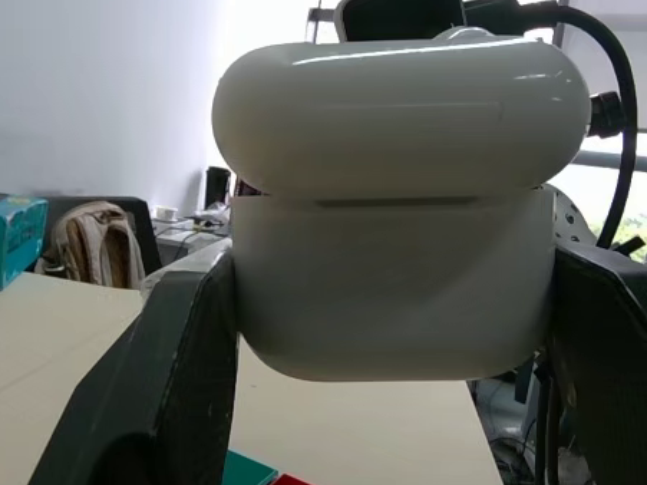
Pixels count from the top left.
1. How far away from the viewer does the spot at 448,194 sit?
Approximately 0.081 m
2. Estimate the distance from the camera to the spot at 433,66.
Approximately 0.073 m
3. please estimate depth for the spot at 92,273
Approximately 1.111 m
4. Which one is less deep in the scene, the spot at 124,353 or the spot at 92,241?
The spot at 124,353
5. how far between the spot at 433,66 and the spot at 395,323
Approximately 0.038 m
